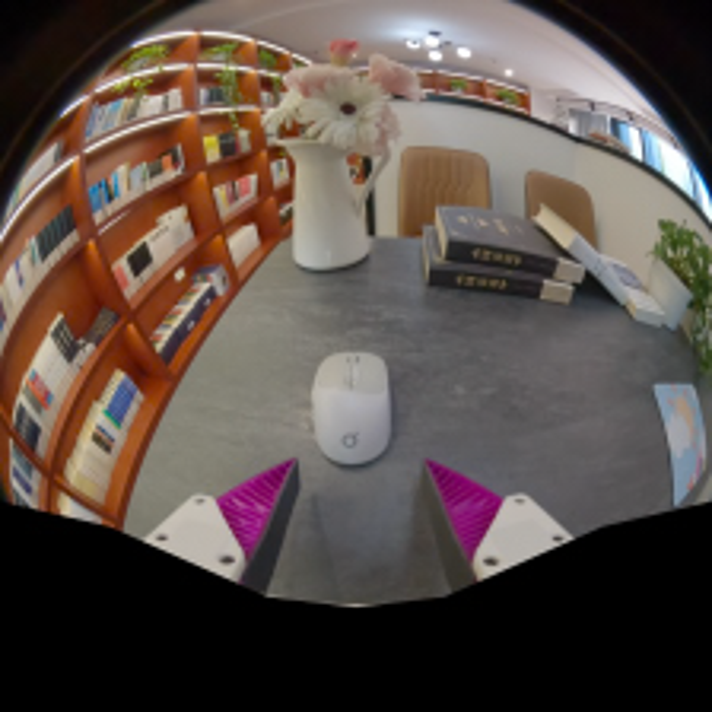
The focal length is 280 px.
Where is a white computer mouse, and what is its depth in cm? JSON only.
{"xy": [351, 408], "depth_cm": 20.3}
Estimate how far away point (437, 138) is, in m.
0.949
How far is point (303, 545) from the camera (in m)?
0.163
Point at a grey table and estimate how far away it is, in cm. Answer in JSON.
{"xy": [478, 367], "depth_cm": 26.5}
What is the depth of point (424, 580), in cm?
13.8
